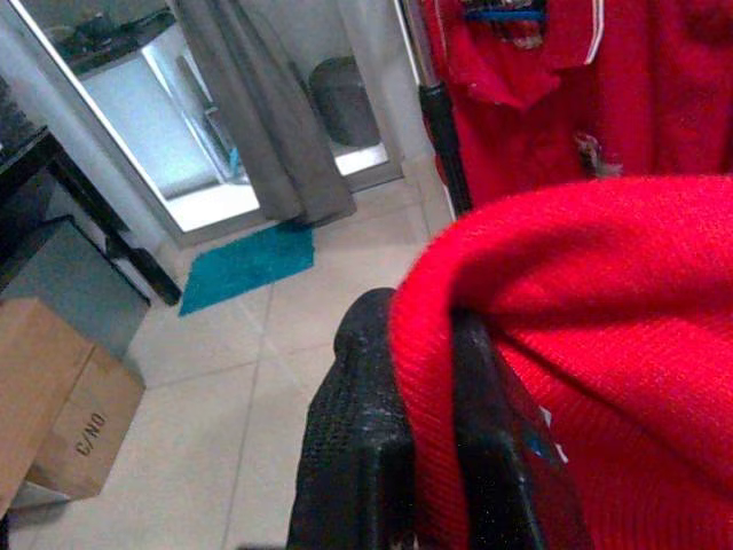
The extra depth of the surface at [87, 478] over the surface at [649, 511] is 94.2 cm.
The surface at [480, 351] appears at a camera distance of 6.5 cm.
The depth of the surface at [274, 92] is 121.8 cm.
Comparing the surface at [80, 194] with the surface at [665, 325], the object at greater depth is the surface at [80, 194].
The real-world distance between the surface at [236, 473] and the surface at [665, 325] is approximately 105.0 cm.
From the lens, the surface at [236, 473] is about 98.0 cm away.
